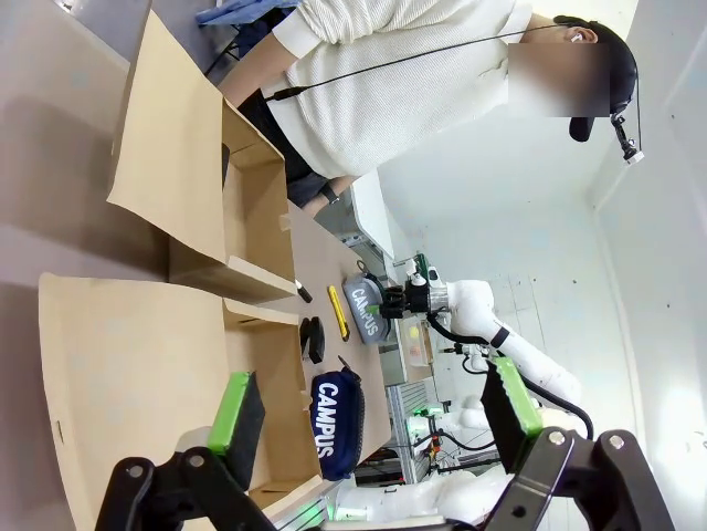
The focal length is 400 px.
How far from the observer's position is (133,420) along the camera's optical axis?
254 millimetres

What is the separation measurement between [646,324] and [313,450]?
3189 mm

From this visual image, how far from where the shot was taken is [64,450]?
194 millimetres

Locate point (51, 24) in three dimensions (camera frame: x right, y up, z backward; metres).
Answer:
(-0.334, 0.272, -0.286)

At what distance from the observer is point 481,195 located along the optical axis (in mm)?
3570

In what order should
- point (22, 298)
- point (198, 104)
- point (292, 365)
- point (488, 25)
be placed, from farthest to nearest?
point (488, 25) → point (292, 365) → point (198, 104) → point (22, 298)

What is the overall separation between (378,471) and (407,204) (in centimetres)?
231.1

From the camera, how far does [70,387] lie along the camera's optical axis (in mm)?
217

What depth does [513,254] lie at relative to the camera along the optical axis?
371.2cm

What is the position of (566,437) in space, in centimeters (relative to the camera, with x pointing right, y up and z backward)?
(5.7, -4.5, -9.1)

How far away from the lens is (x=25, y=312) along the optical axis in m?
0.251

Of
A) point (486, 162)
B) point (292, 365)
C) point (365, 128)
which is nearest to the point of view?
point (292, 365)

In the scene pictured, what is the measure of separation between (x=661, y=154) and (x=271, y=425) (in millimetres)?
2805

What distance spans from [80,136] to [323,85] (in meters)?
0.558

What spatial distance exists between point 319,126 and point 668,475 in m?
3.359

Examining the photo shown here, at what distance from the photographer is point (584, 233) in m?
3.502

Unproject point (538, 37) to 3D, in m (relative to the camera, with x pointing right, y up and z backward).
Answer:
(0.388, 0.491, -0.676)

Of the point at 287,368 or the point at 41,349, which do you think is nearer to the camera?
the point at 41,349

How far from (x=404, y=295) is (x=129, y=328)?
0.874m

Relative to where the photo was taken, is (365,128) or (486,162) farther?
(486,162)

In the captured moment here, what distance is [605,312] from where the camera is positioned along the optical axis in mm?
3189

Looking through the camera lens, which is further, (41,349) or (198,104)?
(198,104)

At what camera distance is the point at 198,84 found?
1.344 ft
